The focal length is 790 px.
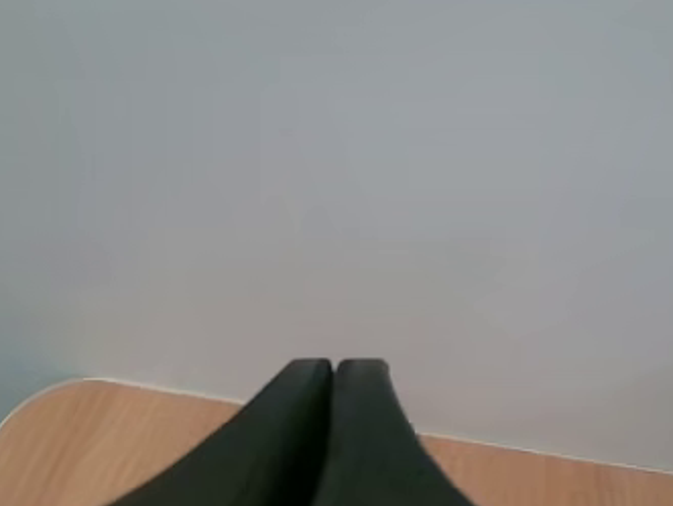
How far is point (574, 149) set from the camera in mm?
284

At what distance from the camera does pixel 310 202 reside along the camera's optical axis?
13.43 inches

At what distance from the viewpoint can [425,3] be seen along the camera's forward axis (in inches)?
10.01

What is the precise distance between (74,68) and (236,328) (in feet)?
0.542

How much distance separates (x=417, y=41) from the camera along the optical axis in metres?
0.266

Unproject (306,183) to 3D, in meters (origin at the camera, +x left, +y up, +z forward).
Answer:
(0.012, 0.029, 0.334)

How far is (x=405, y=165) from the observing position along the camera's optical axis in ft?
1.022

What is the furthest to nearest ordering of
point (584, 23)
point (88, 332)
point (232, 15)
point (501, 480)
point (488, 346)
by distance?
point (88, 332) → point (501, 480) → point (488, 346) → point (232, 15) → point (584, 23)

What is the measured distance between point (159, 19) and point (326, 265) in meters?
0.136

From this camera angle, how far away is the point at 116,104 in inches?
12.81

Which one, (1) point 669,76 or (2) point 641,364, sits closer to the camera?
(1) point 669,76

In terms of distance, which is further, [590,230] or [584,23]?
[590,230]

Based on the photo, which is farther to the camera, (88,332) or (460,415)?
(88,332)

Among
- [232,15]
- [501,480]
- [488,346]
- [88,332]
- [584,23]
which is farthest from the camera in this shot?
[88,332]

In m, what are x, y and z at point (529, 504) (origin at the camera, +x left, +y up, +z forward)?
(-0.102, -0.133, 0.419)

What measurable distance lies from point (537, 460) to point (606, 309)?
0.128 meters

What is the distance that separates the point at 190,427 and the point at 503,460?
0.586 ft

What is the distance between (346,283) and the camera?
37.6cm

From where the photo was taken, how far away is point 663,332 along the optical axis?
0.346 meters

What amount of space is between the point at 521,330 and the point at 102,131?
0.206 m

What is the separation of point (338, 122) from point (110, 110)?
0.315ft

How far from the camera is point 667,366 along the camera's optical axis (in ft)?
1.187

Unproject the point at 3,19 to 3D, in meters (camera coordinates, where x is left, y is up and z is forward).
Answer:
(0.124, 0.088, 0.304)
